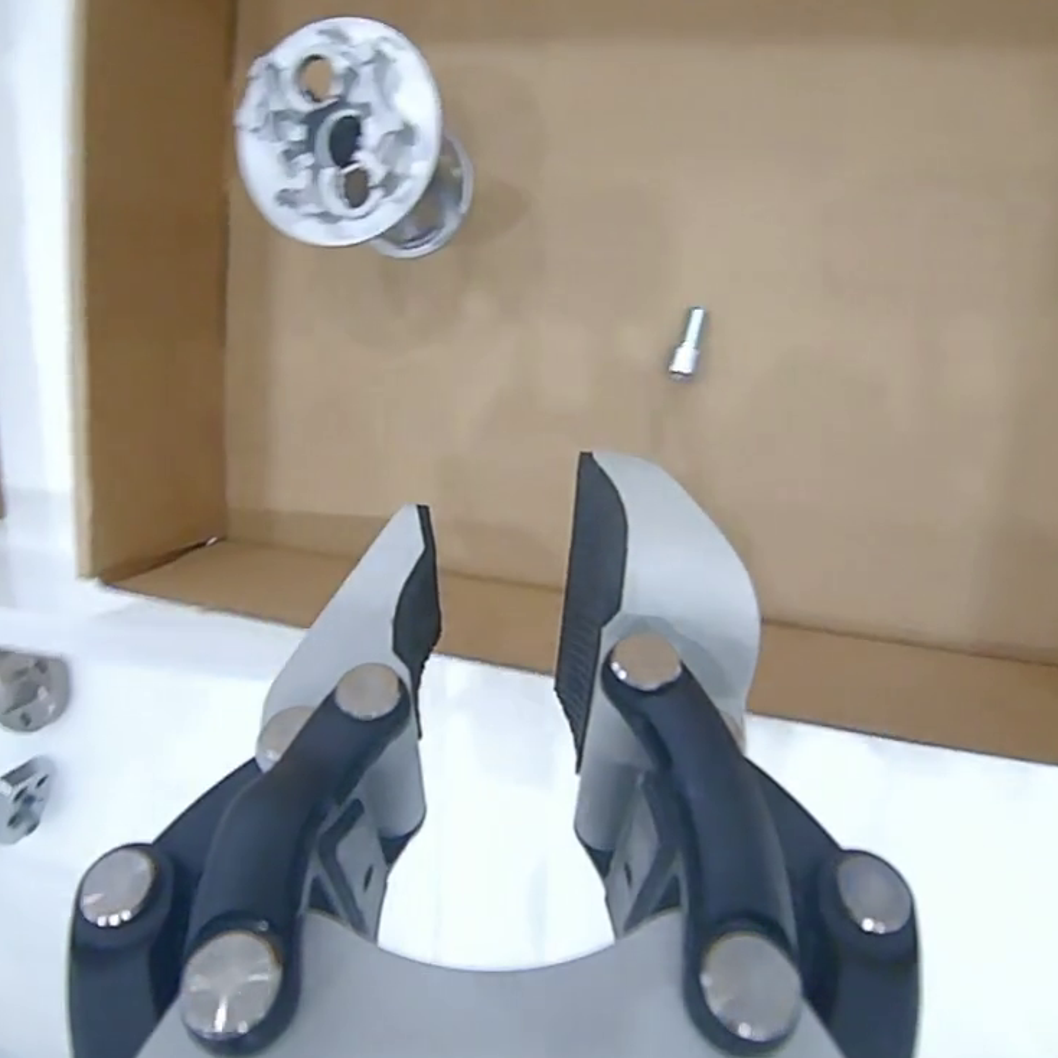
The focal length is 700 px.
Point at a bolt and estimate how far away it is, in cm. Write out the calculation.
Location: (685, 345)
Edge pixels: (678, 381), (702, 307)
Apparent size = sqrt((702 - 678)^2 + (381 - 307)^2) = 78 px
Physical size ≈ 2.5 cm
Depth = focal length * physical size / apparent size = 700 * 2.5 / 78 = 22.4 cm
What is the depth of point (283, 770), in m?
0.076
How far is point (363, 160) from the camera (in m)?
0.182
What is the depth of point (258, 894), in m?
0.063
